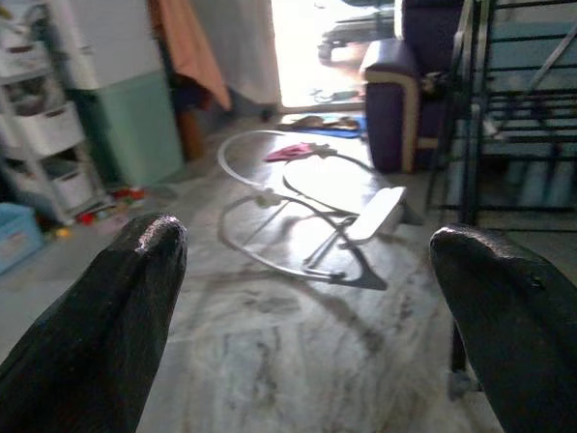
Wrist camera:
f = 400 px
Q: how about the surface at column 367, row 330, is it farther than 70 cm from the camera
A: Yep
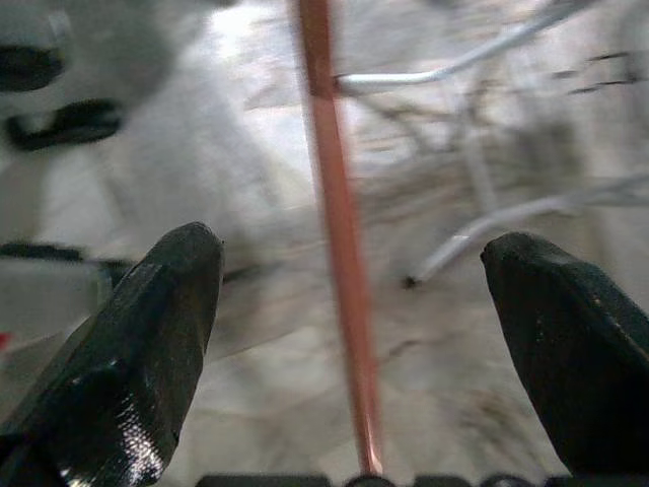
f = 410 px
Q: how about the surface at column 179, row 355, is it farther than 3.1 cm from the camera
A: Yep
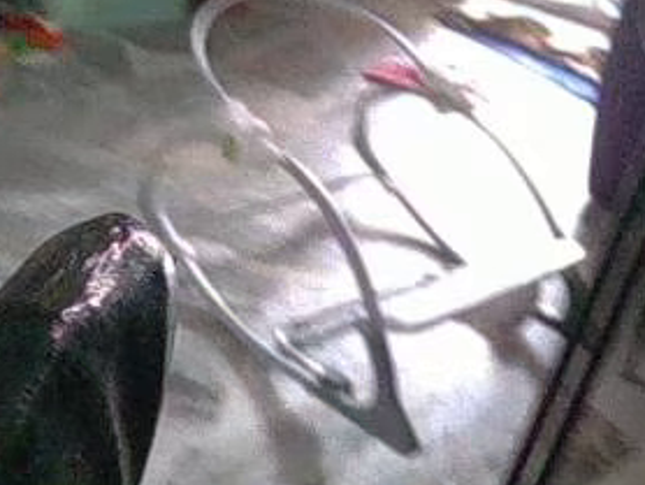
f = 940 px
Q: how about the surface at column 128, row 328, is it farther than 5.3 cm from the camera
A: Yep
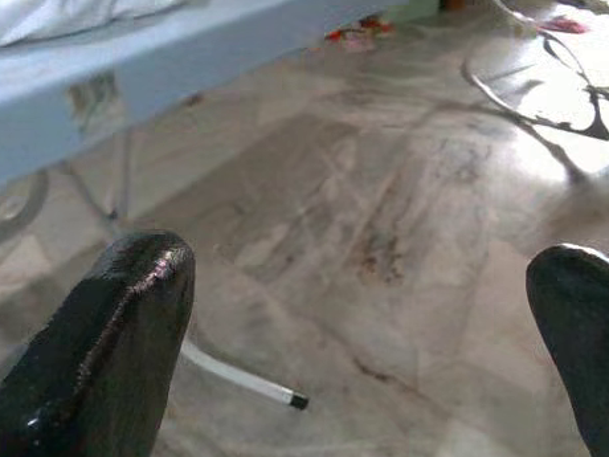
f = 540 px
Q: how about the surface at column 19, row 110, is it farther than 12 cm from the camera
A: Yep
